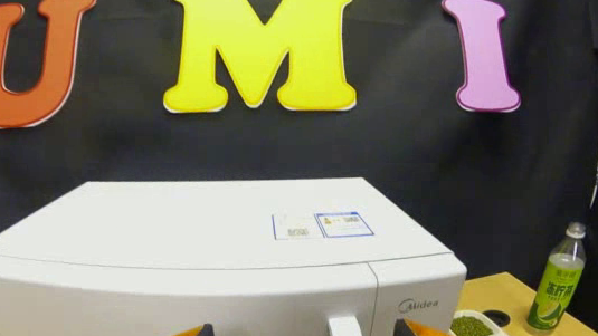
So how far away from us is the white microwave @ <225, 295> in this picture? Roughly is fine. about 20 centimetres
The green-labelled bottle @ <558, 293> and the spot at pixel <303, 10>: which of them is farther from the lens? the spot at pixel <303, 10>
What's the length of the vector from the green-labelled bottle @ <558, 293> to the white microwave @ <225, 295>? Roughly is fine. about 44 centimetres
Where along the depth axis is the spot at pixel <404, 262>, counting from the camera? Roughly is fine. about 23 centimetres
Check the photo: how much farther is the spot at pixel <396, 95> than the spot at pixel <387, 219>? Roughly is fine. about 32 centimetres
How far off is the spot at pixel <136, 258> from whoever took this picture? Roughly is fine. about 22 centimetres
